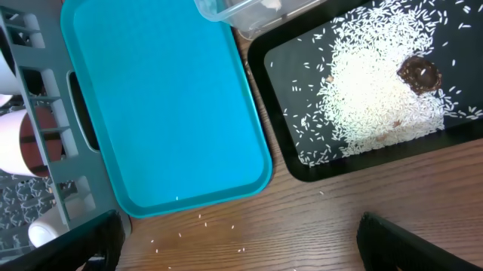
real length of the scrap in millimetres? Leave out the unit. 44
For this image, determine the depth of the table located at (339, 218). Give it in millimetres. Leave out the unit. 324
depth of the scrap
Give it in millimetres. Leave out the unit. 251
